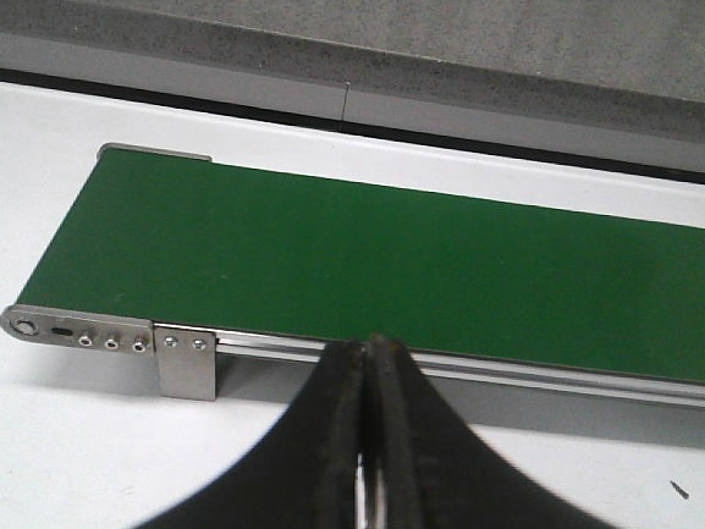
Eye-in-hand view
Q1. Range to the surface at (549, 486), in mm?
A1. 374 mm.

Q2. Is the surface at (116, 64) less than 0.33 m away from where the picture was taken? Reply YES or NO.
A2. NO.

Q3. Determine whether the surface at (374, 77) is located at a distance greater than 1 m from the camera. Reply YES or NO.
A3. NO.

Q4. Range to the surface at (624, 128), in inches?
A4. 23.2 in.

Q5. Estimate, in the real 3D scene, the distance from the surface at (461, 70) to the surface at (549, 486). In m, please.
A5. 0.361 m.

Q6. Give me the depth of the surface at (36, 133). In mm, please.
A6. 539 mm.

